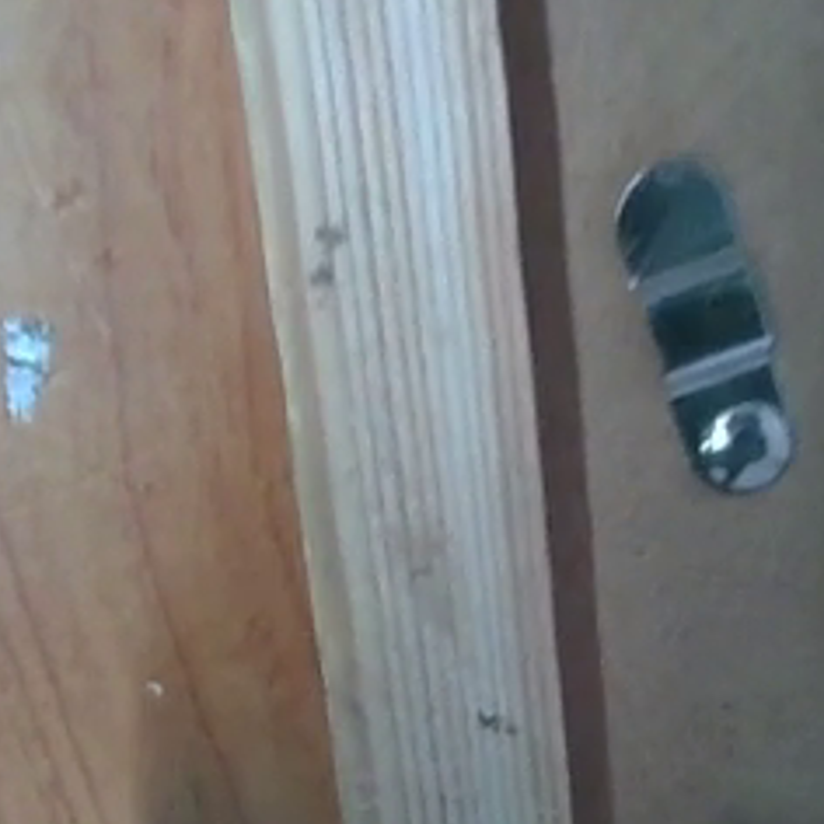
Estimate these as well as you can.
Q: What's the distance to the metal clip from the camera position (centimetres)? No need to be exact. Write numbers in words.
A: Ten centimetres.
